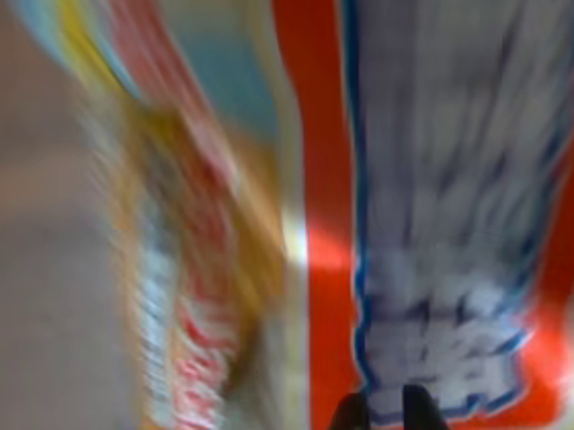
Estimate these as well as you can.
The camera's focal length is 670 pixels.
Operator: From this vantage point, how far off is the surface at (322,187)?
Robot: 12.4 centimeters
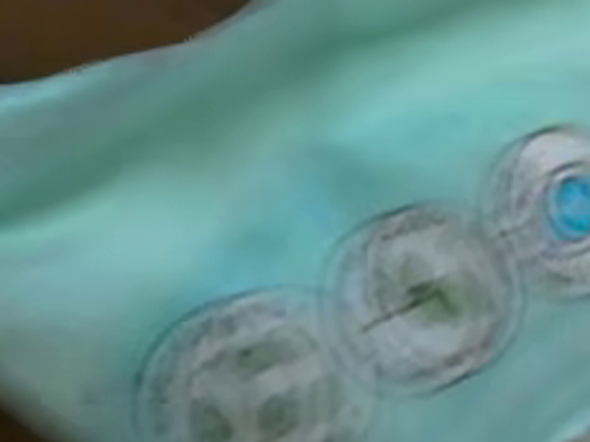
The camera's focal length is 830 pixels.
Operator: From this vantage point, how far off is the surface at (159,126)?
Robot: 8.0 centimeters
